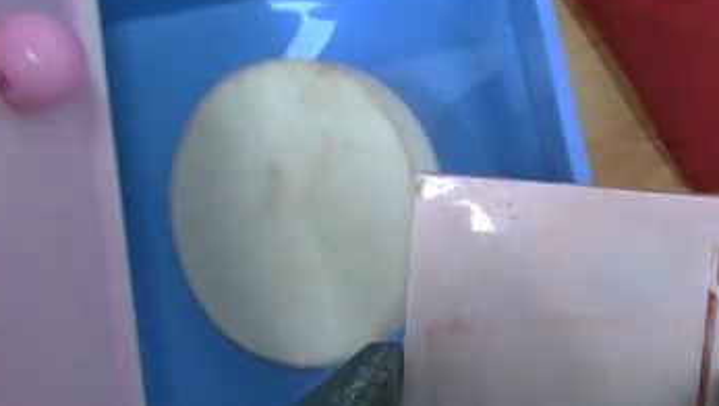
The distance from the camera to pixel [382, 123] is 25 centimeters.
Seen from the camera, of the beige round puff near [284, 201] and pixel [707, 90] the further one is pixel [707, 90].
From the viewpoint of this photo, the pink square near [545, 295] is 13 centimeters away.
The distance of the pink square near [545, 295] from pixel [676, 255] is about 2 centimeters.
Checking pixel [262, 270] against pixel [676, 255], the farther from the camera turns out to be pixel [262, 270].
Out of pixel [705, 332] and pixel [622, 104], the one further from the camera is pixel [622, 104].
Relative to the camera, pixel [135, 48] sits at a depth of 33 centimeters.
